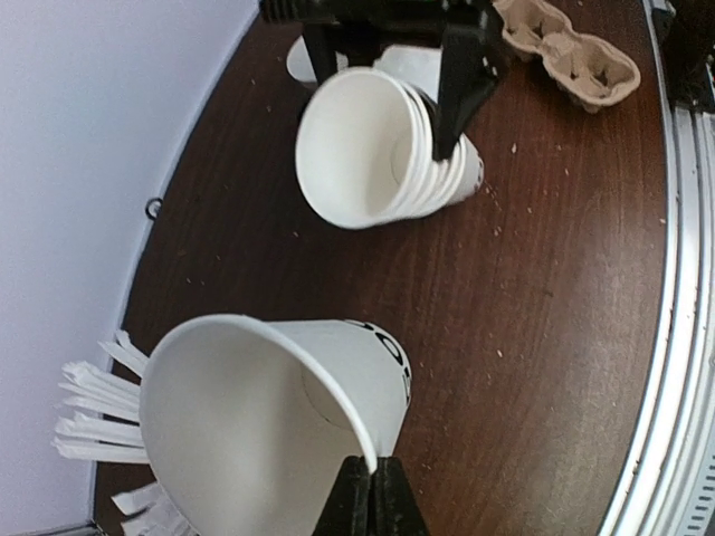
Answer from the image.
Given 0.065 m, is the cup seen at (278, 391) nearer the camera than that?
nope
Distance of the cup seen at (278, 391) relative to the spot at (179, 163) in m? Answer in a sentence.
The vector from the spot at (179, 163) to the cup seen at (278, 391) has a length of 0.549 m.
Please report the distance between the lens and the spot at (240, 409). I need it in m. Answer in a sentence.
The camera is separated from the spot at (240, 409) by 0.139 m.
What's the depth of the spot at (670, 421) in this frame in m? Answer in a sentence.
Seen from the camera, the spot at (670, 421) lies at a depth of 0.265 m.
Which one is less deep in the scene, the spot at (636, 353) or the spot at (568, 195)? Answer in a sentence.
Looking at the spot at (636, 353) and the spot at (568, 195), the camera sits closer to the spot at (636, 353).
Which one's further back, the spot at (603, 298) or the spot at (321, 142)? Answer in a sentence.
Of the pair the spot at (603, 298) and the spot at (321, 142), the one farther out is the spot at (603, 298).
